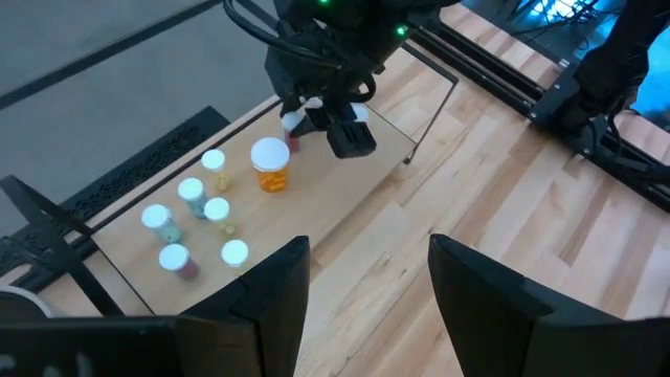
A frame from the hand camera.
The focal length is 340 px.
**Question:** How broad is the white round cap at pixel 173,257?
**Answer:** Approximately 0.028 m.

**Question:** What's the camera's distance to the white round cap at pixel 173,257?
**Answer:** That's 0.336 m.

